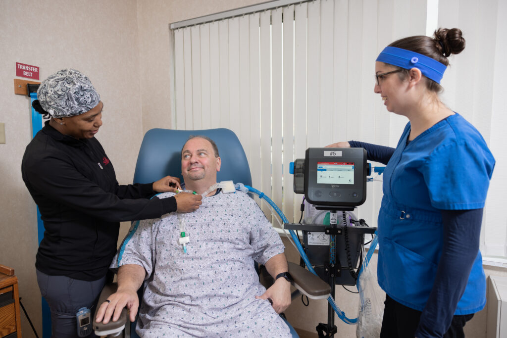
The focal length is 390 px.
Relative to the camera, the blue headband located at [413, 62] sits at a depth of 1.05 metres.
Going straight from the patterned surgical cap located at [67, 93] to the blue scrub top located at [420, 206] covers 1.15 metres.
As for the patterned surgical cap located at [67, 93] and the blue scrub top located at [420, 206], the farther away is the patterned surgical cap.
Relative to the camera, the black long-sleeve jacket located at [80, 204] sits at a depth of 1.31 metres.
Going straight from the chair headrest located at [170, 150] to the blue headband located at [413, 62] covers 1.16 metres.
